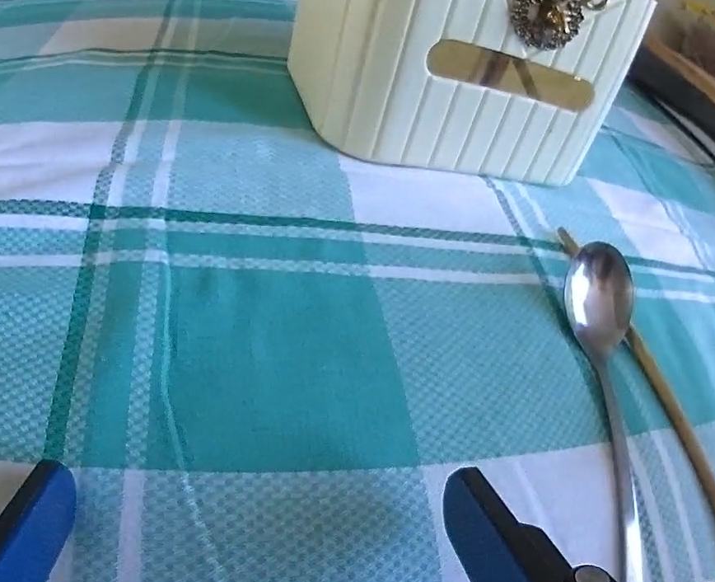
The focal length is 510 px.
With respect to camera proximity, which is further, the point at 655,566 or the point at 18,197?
the point at 18,197

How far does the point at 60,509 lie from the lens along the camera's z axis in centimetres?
8.8

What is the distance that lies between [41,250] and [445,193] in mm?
170

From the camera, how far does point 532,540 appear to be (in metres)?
0.084

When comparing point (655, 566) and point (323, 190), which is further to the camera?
point (323, 190)

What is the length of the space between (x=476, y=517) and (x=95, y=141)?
0.202 m

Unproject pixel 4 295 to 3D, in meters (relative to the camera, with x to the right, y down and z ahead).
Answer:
(-0.107, -0.001, 0.129)

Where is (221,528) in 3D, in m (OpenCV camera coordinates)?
(-0.030, 0.055, 0.105)

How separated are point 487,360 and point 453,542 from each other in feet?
0.233

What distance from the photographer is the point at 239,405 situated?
0.424 ft

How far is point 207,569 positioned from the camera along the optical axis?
0.320 feet

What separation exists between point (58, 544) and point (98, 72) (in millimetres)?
251

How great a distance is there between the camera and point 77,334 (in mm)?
128

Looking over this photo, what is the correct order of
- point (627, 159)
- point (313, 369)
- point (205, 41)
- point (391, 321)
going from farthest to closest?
point (627, 159) → point (205, 41) → point (391, 321) → point (313, 369)

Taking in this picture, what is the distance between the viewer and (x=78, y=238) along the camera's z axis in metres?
0.153

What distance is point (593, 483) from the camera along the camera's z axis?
5.63 inches

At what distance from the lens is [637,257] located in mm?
251

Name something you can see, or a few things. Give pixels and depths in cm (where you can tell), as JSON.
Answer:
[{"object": "single wooden chopstick", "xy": [698, 465]}, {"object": "long metal spoon", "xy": [604, 317], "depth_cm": 18.4}, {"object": "cream utensil holder", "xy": [466, 53], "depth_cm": 19.9}, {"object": "green checked tablecloth", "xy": [179, 251], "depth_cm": 16.1}]
